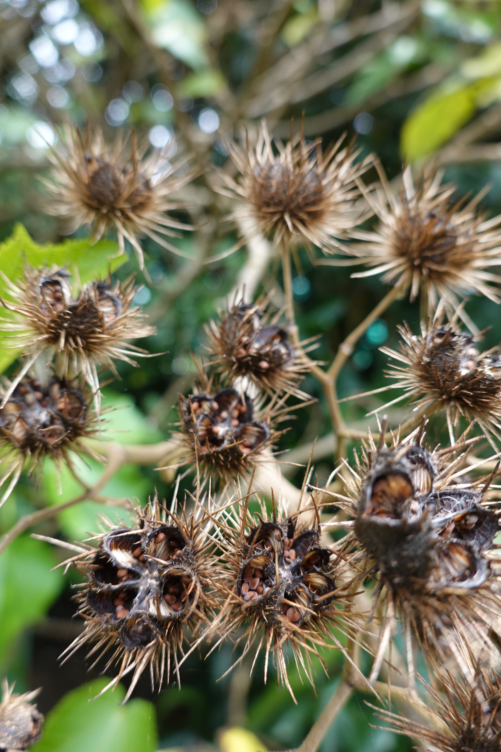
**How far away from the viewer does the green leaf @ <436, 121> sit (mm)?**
304

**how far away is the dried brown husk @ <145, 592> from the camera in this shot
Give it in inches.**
5.2

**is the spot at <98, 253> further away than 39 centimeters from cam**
No

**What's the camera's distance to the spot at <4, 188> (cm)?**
42.8

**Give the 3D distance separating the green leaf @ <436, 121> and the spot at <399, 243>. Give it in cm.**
14.0

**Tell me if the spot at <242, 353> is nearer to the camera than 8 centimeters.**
No

